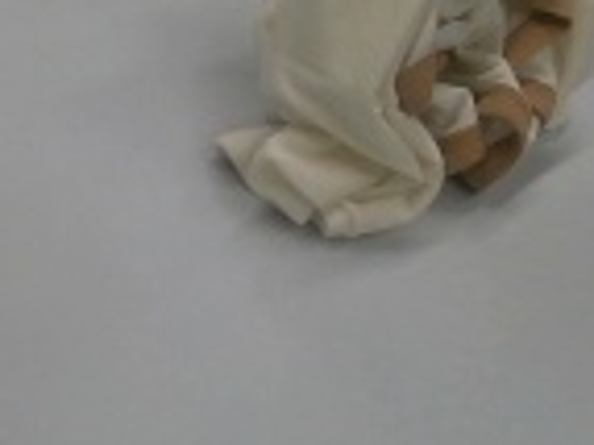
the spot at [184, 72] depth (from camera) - 12.7 inches
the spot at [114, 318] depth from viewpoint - 8.7 inches
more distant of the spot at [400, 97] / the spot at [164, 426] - the spot at [400, 97]
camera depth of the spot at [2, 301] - 8.5 inches
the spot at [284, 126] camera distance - 10.5 inches
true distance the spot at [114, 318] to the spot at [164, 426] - 1.4 inches
